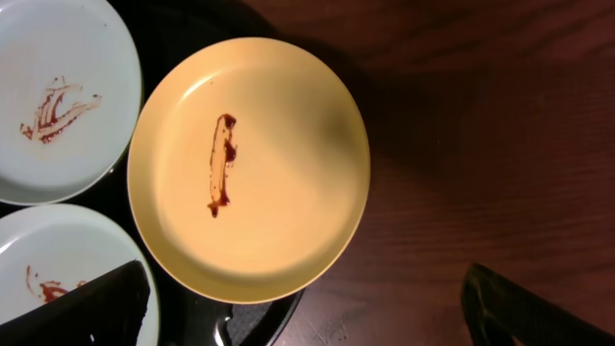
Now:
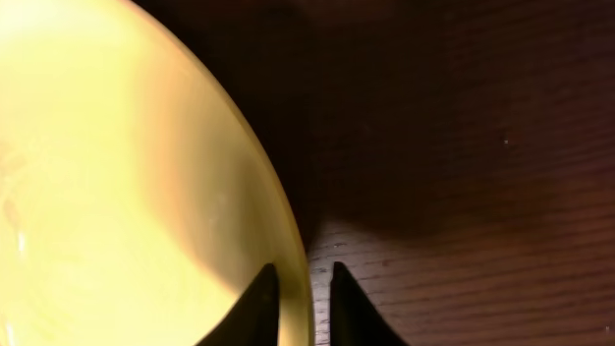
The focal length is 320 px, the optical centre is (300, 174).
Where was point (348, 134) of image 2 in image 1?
[373, 129]
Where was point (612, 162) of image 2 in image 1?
[490, 154]
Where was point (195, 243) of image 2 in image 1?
[301, 165]
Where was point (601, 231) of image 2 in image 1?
[487, 186]
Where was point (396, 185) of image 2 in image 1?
[393, 155]
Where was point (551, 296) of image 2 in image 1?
[466, 217]
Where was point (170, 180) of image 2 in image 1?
[295, 135]
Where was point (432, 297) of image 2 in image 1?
[408, 213]
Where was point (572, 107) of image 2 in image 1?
[472, 128]
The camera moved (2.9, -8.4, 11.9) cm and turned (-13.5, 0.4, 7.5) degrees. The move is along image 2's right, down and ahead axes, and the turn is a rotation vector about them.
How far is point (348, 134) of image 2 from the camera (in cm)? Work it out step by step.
Same point in image 1: (373, 129)
Lens distortion: small
With the camera's turn undone = (373, 129) rotated by (13.5, -0.4, -7.5) degrees = (363, 38)
Shift in y = 38 - 134 = -96 px
Pixels from centre = 38 - 174 = -136 px
Depth = (focal length * move down - pixels from centre * move ahead) / shift = (320 * (-8.4) - (-136) * 11.9) / (-96) = (-2688 - (-1618.4)) / (-96) = -1069.6 / (-96) = 11.1 cm
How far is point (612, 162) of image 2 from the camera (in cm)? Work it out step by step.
Same point in image 1: (490, 154)
Lens distortion: small
With the camera's turn undone = (490, 154) rotated by (13.5, -0.4, -7.5) degrees = (488, 50)
Shift in x = 488 - 612 = -124 px
Pixels from centre = 488 - 300 = 188 px
Depth = (focal length * move right - pixels from centre * move ahead) / shift = (320 * 2.9 - 188 * 11.9) / (-124) = (928 - 2237.2) / (-124) = -1309.2 / (-124) = 10.6 cm
